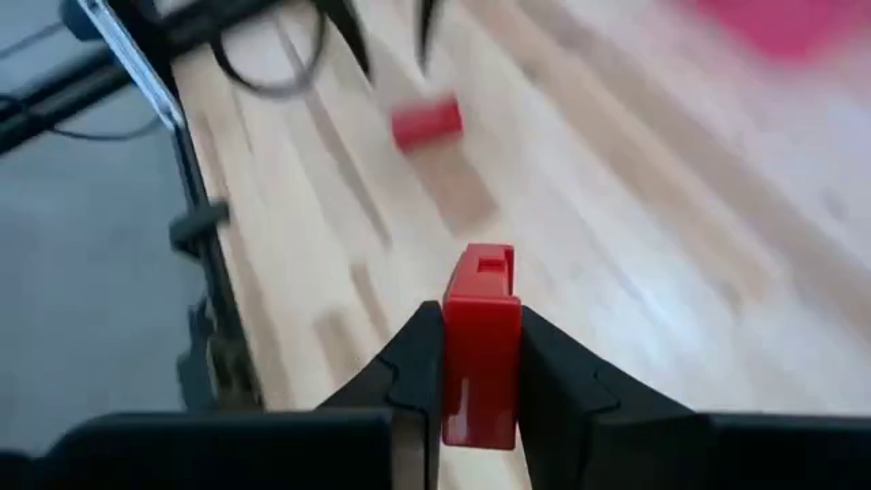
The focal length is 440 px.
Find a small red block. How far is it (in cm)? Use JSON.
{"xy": [425, 123], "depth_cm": 39.0}
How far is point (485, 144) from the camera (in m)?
0.39
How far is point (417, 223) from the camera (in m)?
0.37
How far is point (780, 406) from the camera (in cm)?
26.1
